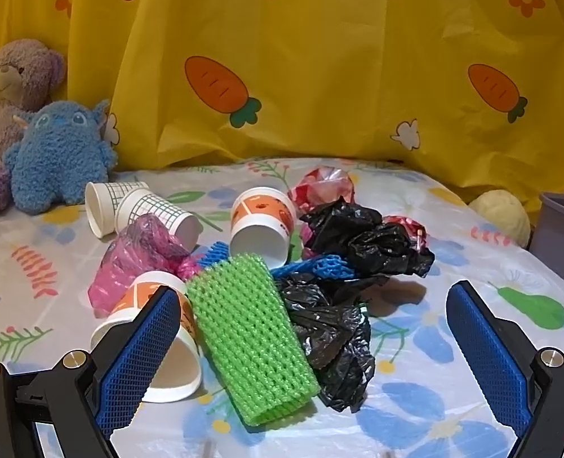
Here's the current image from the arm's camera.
pixel 349,32 camera distance (mm) = 460
the pink bag seen at 138,247 depth estimate (mm) = 287
larger camera distance the yellow carrot curtain seen at 374,34 or pixel 545,292 = yellow carrot curtain seen at 374,34
more distant of the red wrapper seen at 323,186 / the tipped paper cup seen at 181,368 = red wrapper
